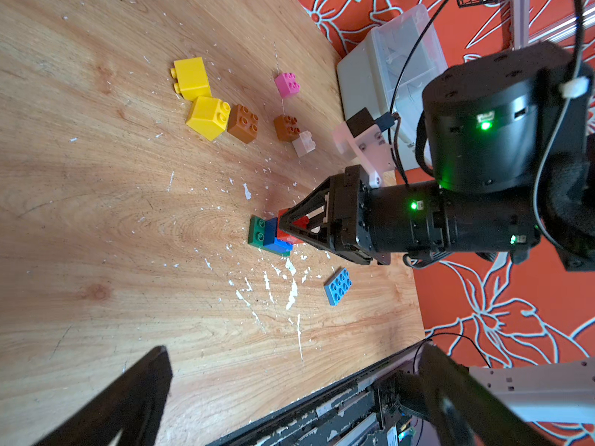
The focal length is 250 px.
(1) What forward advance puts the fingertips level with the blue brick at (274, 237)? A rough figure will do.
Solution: about 20 cm
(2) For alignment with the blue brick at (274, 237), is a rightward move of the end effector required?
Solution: no
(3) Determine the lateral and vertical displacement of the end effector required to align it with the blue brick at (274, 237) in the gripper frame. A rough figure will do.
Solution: left 2 cm, then down 7 cm
